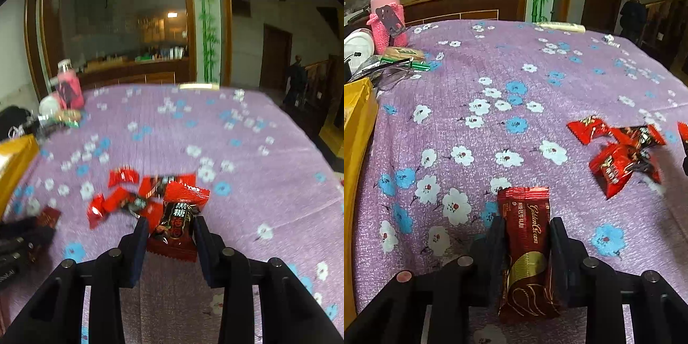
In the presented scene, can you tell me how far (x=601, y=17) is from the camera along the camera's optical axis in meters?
3.22

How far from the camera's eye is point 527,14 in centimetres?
98.3

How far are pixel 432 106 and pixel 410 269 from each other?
0.541 feet

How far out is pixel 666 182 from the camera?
0.16 meters

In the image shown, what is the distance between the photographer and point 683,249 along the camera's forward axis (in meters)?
0.12

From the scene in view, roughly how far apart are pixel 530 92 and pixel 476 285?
21.7 cm

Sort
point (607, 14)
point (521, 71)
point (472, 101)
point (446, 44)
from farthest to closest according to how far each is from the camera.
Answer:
point (607, 14), point (446, 44), point (521, 71), point (472, 101)

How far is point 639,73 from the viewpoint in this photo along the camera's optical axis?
1.045 ft

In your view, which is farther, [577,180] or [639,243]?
[577,180]

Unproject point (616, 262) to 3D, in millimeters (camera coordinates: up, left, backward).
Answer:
(-61, -67, -116)

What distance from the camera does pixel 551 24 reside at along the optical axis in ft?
1.45

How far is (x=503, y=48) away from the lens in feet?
1.05

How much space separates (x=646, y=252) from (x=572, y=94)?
19.9cm

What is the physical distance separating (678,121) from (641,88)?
0.286ft

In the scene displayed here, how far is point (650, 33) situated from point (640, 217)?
3485 mm

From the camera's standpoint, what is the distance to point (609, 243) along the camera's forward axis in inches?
4.93

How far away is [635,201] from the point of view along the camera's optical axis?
146mm

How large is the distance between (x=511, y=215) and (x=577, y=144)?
0.336ft

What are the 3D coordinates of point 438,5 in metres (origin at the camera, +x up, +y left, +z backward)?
(0.833, 0.404, -0.720)

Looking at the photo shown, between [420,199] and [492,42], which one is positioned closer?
[420,199]

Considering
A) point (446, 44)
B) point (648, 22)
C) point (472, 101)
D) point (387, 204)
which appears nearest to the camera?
point (387, 204)

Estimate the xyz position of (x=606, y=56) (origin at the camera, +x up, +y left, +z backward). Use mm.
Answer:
(241, -184, -347)

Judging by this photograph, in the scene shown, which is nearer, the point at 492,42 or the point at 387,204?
the point at 387,204
